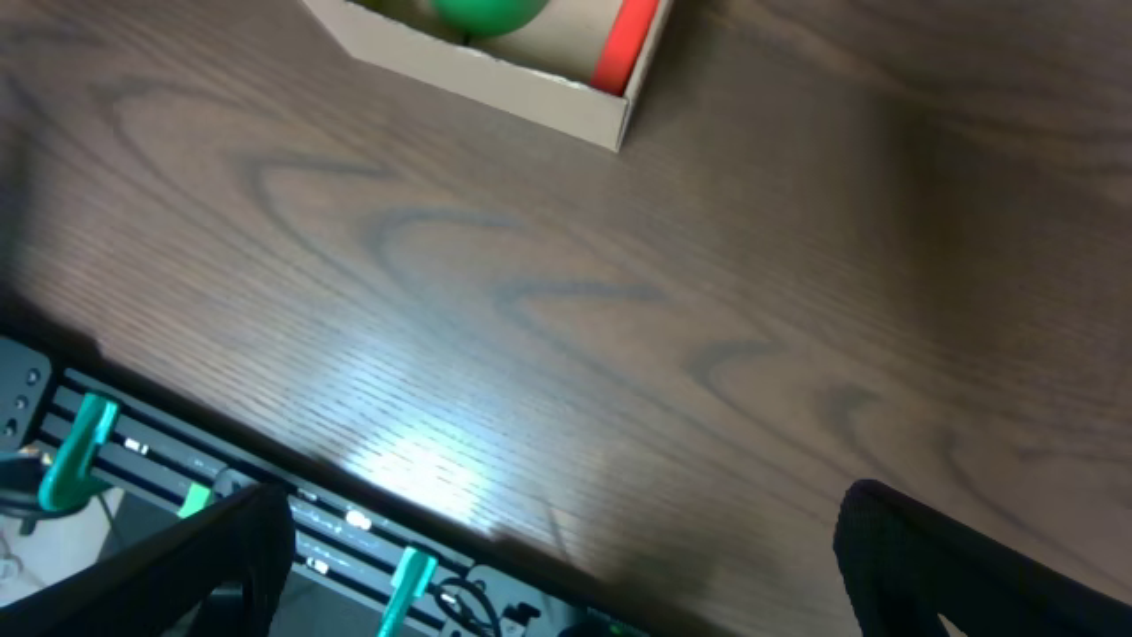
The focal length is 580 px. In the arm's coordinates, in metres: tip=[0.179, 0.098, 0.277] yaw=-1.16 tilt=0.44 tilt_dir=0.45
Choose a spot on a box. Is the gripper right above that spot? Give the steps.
Box: pixel (520, 71)
Where the gripper would land: (571, 372)
Offset right in the picture ≈ -0.025 m
Offset up in the picture ≈ 0.159 m
Picture right, in the arm's axes = (cos(yaw), sin(yaw)) = (cos(-1.16), sin(-1.16)) = (0.399, -0.917)
Picture up, in the arm's axes = (-sin(yaw), cos(yaw)) = (0.917, 0.399)
Move = offset right × picture right + offset up × picture up = -0.025 × (0.399, -0.917) + 0.159 × (0.917, 0.399) = (0.136, 0.086) m
New position = tip + move = (0.179, 0.098) + (0.136, 0.086) = (0.315, 0.184) m
Distance to move = √(0.136² + 0.086²) = 0.161 m
Lined up (within 0.02 m)? 0.161 ≥ 0.02, so no
